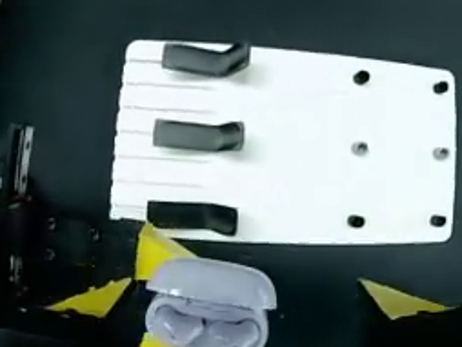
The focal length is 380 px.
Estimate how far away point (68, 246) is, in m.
0.148
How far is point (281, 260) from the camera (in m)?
0.308
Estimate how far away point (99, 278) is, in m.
0.150
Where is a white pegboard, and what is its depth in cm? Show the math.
Position in the image: (335, 149)
Edges: (279, 243), (292, 51)
Span in pixels = √((292 - 279)² + (243 - 51)²) = 192 px
True span ≈ 16.0 cm
Distance = focal length · true span / span in pixels = 380 · 16.0 / 192 = 31.7 cm
